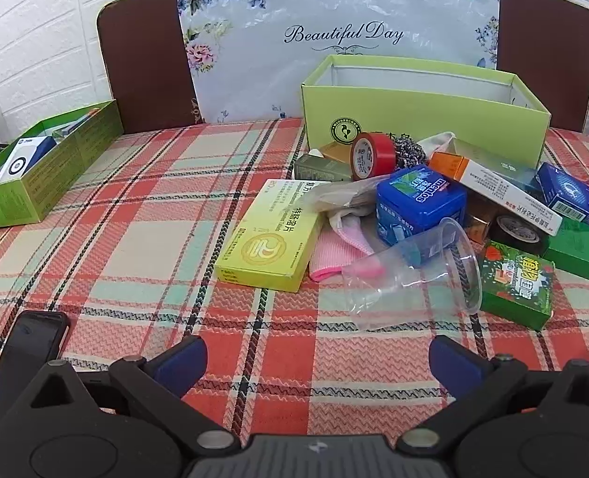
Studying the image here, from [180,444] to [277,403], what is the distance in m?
0.144

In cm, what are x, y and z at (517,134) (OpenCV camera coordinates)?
(24.0, -11.8, 31.2)

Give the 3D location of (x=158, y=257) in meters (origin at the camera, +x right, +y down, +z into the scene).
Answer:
(-0.126, 0.016, 0.305)

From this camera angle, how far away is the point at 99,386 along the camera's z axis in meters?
0.081

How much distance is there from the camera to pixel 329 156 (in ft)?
1.189

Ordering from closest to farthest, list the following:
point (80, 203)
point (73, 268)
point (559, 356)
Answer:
1. point (559, 356)
2. point (73, 268)
3. point (80, 203)

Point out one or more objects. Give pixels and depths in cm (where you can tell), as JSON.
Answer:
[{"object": "plaid tablecloth", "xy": [135, 264], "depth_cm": 30.1}, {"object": "light green box", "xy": [421, 112], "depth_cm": 33.5}, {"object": "white brick wall", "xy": [41, 7]}]

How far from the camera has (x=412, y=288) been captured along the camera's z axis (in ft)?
0.810

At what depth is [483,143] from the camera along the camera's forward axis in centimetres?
33.4

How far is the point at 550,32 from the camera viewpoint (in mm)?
372

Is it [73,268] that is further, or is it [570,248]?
[73,268]

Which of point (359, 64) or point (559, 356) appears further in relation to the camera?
point (359, 64)

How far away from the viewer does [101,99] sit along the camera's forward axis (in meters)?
0.558

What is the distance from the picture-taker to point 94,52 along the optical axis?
1.636ft

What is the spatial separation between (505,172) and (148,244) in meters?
0.354

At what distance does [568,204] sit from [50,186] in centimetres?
62.0

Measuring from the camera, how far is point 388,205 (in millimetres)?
258

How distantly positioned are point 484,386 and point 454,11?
0.529 metres
